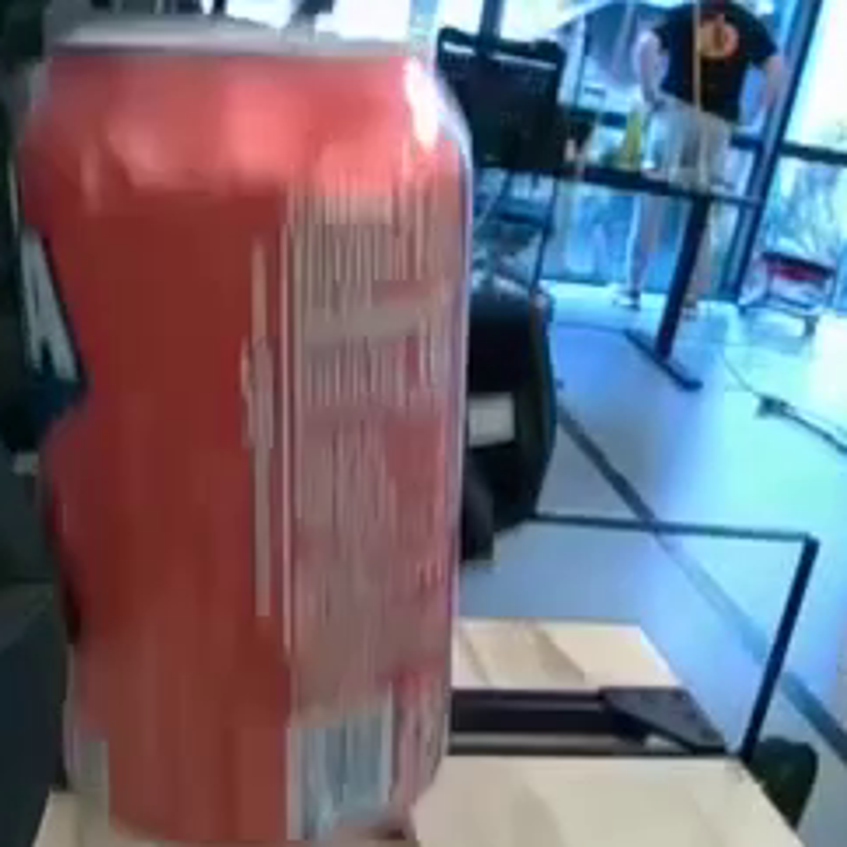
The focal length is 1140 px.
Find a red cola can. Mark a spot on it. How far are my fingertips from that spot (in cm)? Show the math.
Where the fingertips would meet: at (491, 646), depth ≈ 10.9 cm
Red cola can: at (243, 183), depth ≈ 13.6 cm
Ahead = object depth - fingertip depth = 13.6 - 10.9 = 2.7 cm
Right of the fingertips ≈ -2.7 cm
Down from the fingertips ≈ -5.0 cm
Distance = √(ahead² + right² + down²) = √(2.7² + (-2.7)² + (-5.0)²) = 6.3 cm
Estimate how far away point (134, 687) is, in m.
0.158
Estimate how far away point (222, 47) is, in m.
0.142
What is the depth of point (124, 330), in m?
0.143
